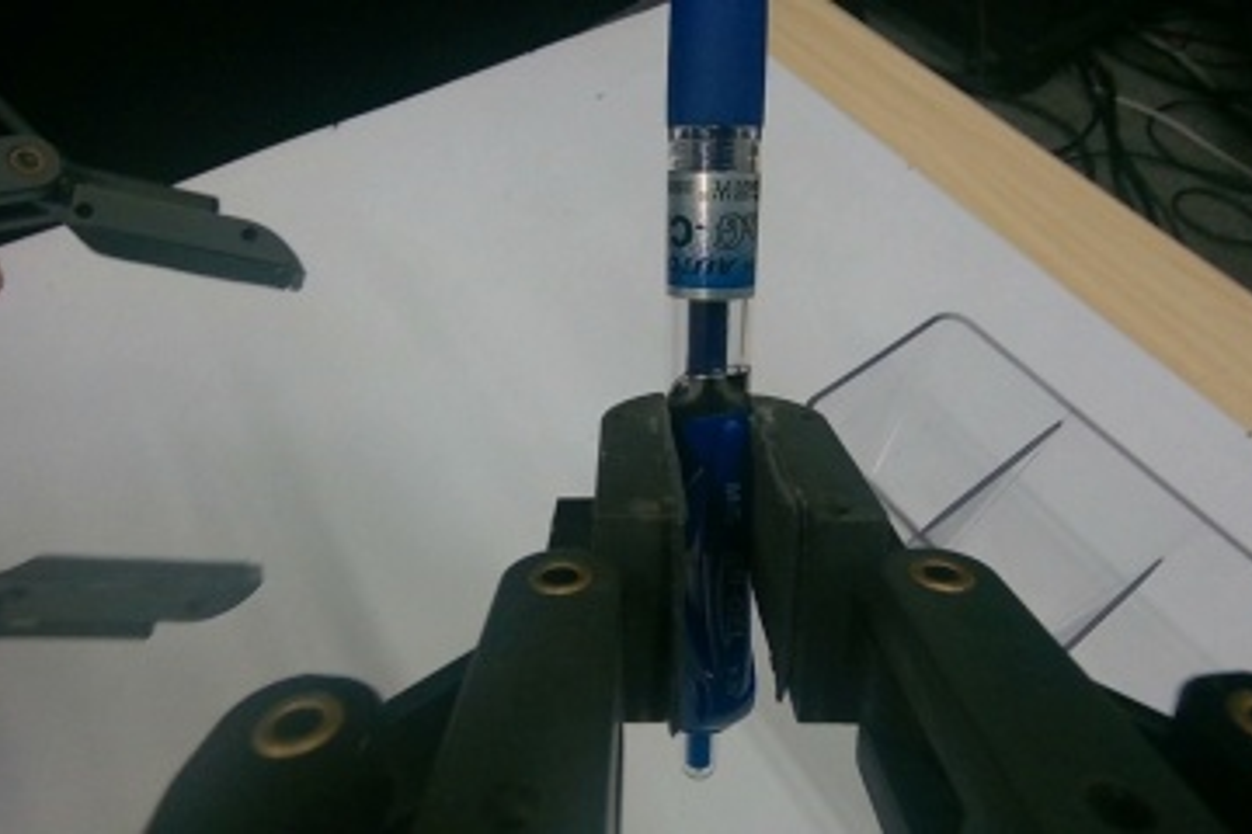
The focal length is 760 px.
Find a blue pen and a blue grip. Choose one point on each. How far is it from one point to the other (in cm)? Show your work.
Blue pen: pixel (718, 529), depth ~ 9.8 cm
Blue grip: pixel (732, 50), depth ~ 8.7 cm
Gap in the image plane ~ 5.7 cm
Depth gap = 9.8 - 8.7 = 1.1 cm
Total distance = sqrt(gap in the image plane**2 + depth gap**2) = sqrt(5.7**2 + 1.1**2) = 5.8 cm
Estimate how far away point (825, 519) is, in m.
0.07
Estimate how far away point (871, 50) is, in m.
0.50
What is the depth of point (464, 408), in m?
0.32
